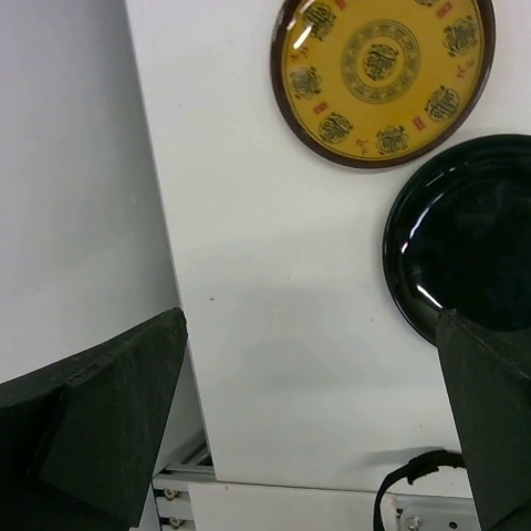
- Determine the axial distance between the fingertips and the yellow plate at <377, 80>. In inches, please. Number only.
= 8.2
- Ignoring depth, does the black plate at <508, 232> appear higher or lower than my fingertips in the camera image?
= higher
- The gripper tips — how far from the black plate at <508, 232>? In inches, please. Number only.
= 7.3
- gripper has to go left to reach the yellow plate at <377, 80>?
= nope
